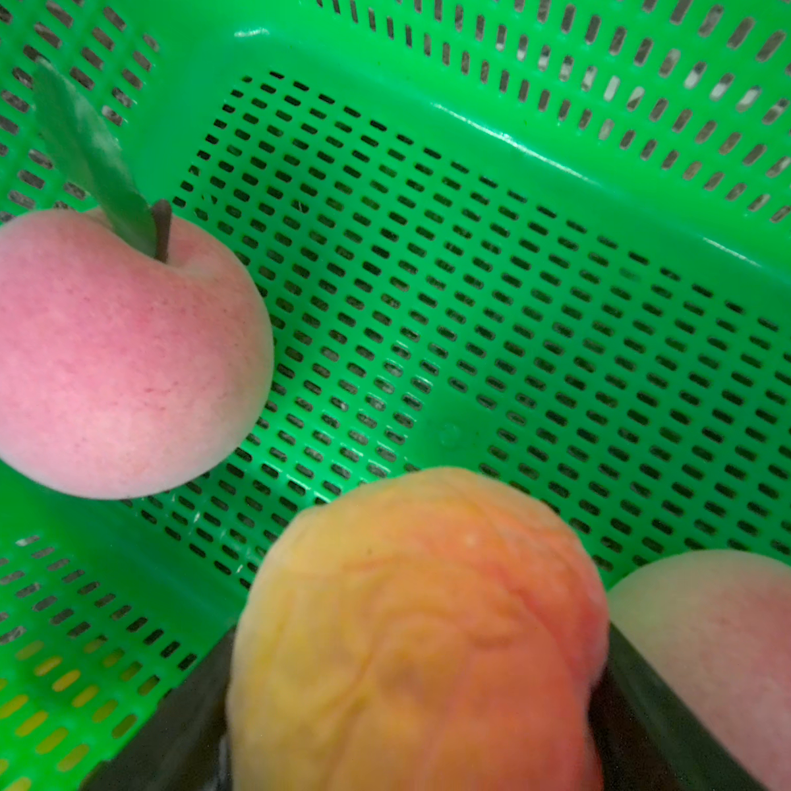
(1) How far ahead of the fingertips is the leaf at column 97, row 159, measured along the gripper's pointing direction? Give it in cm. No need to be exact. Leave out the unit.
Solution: 6
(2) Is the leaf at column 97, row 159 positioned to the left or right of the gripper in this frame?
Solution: left
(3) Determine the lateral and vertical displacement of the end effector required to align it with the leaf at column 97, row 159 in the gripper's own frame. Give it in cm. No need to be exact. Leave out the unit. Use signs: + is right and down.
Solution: -8, -9
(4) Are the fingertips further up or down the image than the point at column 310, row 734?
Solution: up
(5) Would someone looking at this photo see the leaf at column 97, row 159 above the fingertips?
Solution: yes
